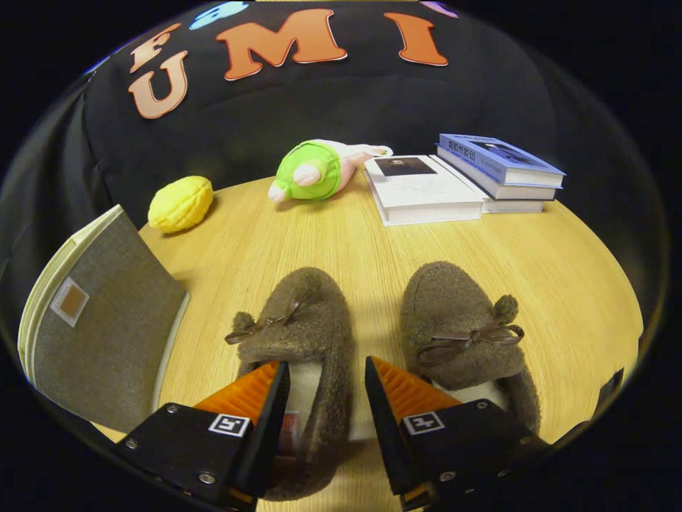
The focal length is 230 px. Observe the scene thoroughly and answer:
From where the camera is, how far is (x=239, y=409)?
2.86 inches

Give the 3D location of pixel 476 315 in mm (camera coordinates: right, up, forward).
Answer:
(90, -43, 131)

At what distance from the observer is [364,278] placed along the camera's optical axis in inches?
10.54

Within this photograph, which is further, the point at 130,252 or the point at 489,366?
the point at 130,252

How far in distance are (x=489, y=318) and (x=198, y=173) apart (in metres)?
0.894

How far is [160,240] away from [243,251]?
12.32 inches

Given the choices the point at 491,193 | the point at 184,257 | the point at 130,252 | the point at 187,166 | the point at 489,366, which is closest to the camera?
the point at 489,366

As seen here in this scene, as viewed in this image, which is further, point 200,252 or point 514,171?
point 200,252

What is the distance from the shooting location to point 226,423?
2.17 inches

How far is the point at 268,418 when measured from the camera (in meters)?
0.071

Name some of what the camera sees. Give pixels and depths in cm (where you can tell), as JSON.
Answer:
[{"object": "grey fabric storage box", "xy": [104, 323]}, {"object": "wooden table", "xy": [570, 284]}, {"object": "yellow lemon-shaped toy", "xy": [180, 204], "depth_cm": 40.1}]

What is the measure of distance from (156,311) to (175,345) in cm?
5.6

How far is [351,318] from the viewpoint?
22.6 cm

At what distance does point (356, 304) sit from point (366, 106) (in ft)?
2.053

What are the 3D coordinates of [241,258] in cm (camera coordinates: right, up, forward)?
(-15.5, -0.3, 34.1)

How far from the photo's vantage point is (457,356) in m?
0.109

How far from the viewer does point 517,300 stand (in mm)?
199

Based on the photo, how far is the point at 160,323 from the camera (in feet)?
0.692
